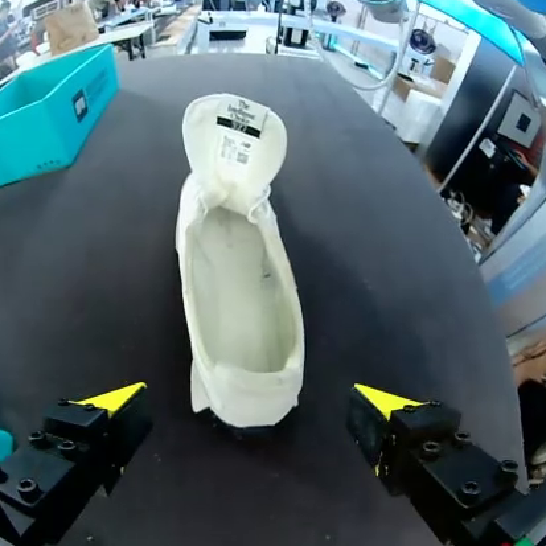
The white shoe at (241, 295) width? (Unit: cm)
7.4

What's the distance from my viewpoint to the teal box at (46, 136)? (Unit: cm)
30.6

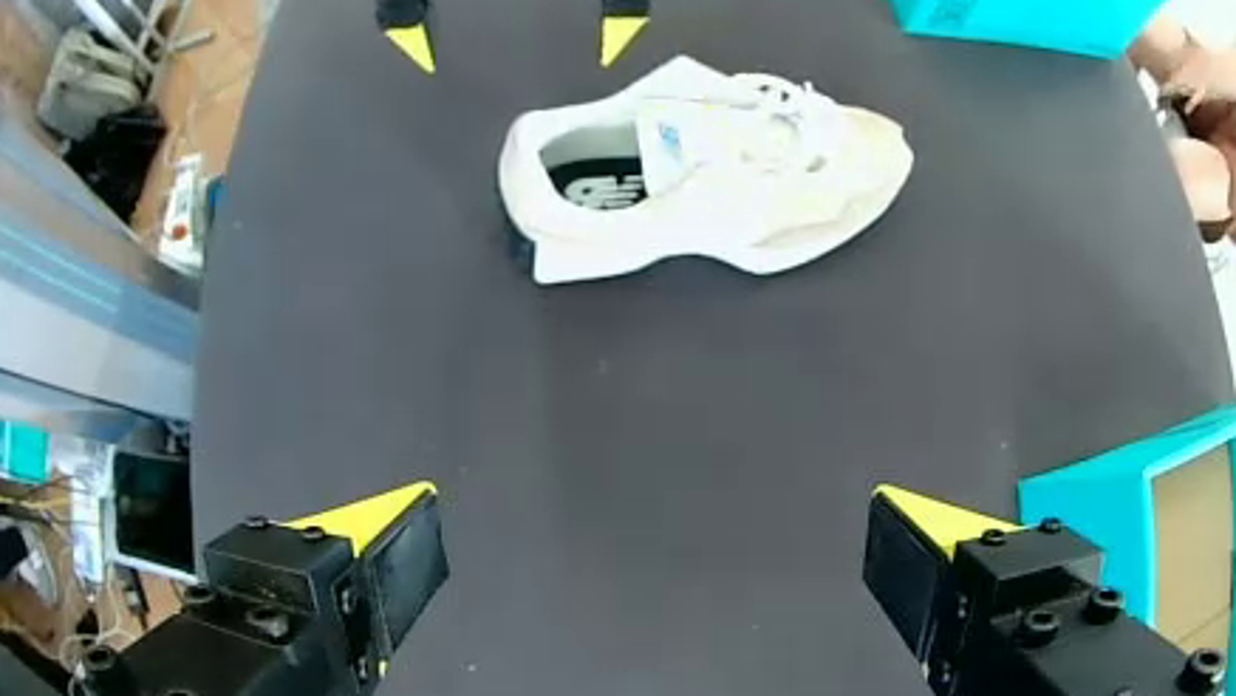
The shoe at (745, 171) width? (Unit: cm)
12.5

What's the distance from my viewpoint to the shoe at (745, 171)? (Unit: cm)
33.6

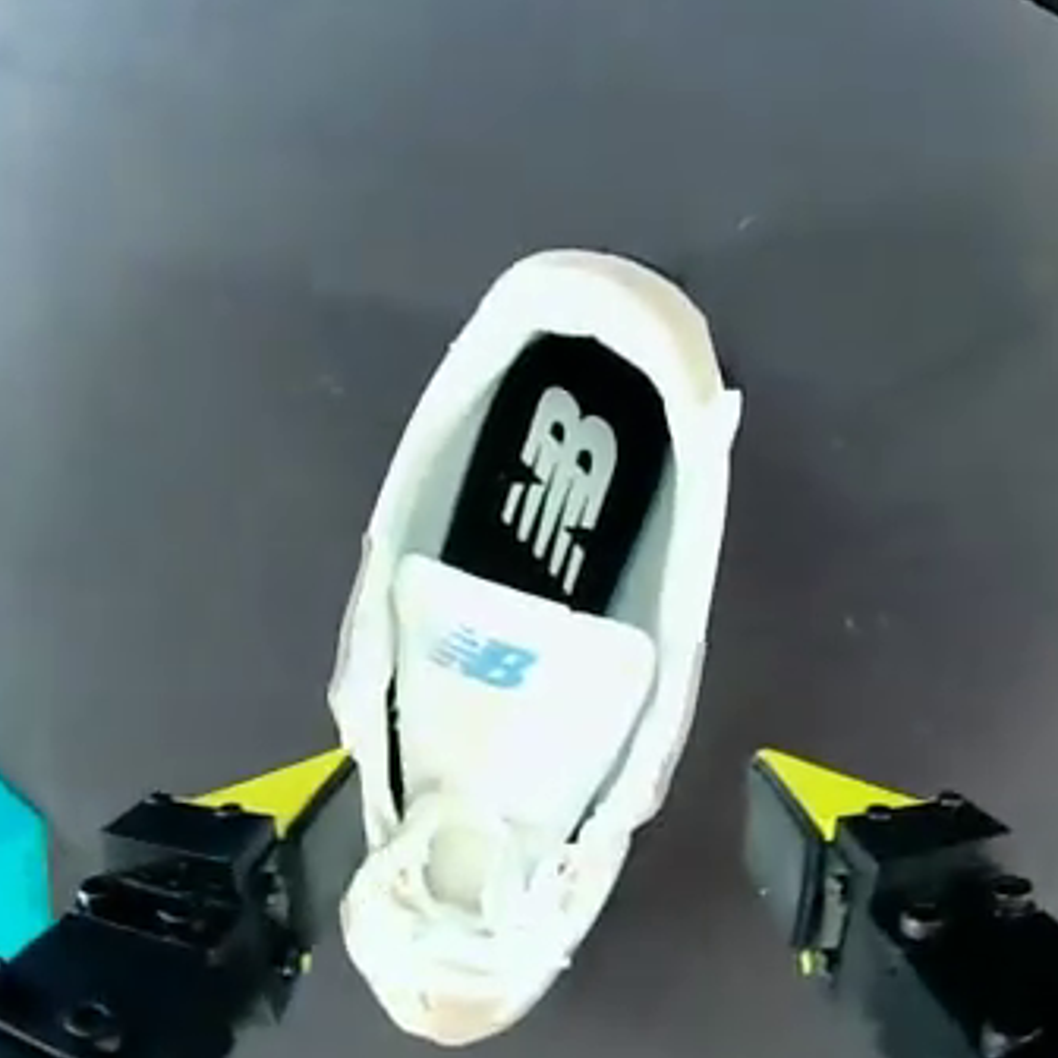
The white tongue at (517, 688) width? (Unit: cm)
5.8

What's the distance from my viewpoint to the black insole at (568, 467)? (Unit: cm)
20.5

